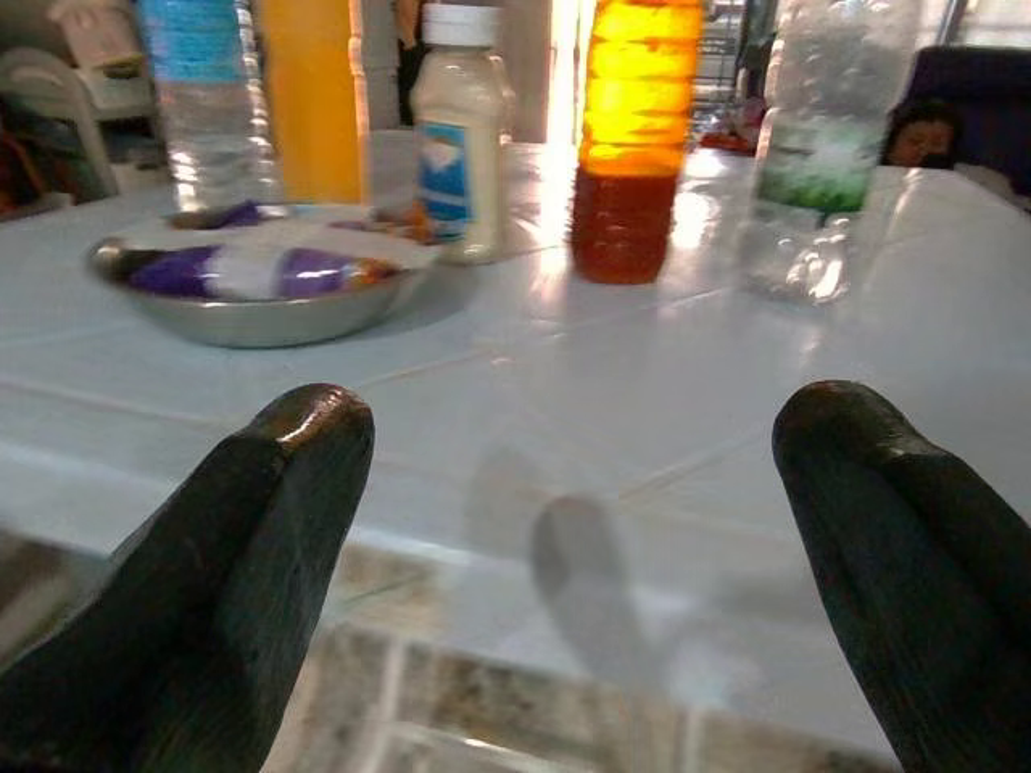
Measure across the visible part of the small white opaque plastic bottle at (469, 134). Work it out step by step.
Physical span ≈ 5.0 cm
Endpoints: (417, 132), (504, 136)
Apparent span = √((504 - 417)² + (136 - 132)²) = 87 px
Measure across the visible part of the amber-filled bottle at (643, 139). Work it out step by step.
Physical span ≈ 5.5 cm
Endpoints: (583, 132), (686, 145)
Apparent span = √((686 - 583)² + (145 - 132)²) = 104 px
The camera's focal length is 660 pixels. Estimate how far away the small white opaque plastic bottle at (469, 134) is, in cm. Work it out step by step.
Distance from the camera = focal length · physical span / apparent span = 660 · 5.0 / 87 = 37.9 cm
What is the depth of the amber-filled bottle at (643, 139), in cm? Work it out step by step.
Distance from the camera = focal length · physical span / apparent span = 660 · 5.5 / 104 = 34.9 cm
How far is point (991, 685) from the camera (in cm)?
6.0
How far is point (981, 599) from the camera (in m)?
0.06
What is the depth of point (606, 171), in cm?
35.7
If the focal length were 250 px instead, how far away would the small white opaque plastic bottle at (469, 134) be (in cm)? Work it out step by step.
Distance from the camera = focal length · physical span / apparent span = 250 · 5.0 / 87 = 14.4 cm
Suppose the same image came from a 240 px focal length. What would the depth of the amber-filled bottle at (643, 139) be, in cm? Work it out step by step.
Distance from the camera = focal length · physical span / apparent span = 240 · 5.5 / 104 = 12.7 cm
